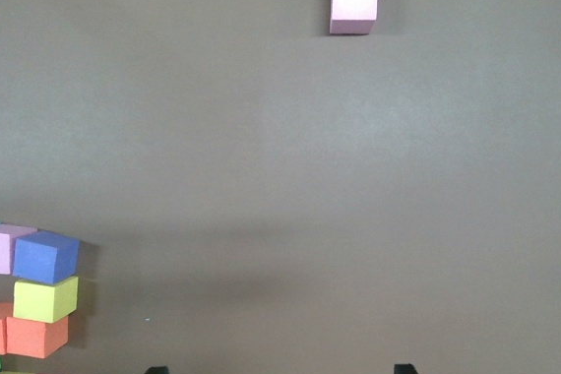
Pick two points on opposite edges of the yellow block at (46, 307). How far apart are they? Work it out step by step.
Actual size ≈ 6.0 cm
Opposite edges: (46, 284), (46, 322)
Size in the image = 322 − 284 = 38 px
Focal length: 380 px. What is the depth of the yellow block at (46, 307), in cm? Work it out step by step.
Depth = focal length × actual size / size in the image = 380 × 6.0 / 38 = 60.0 cm
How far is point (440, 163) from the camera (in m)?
0.590
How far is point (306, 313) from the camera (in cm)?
64.3
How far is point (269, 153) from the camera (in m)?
0.592
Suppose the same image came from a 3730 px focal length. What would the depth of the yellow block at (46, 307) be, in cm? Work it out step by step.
Depth = focal length × actual size / size in the image = 3730 × 6.0 / 38 = 588.9 cm
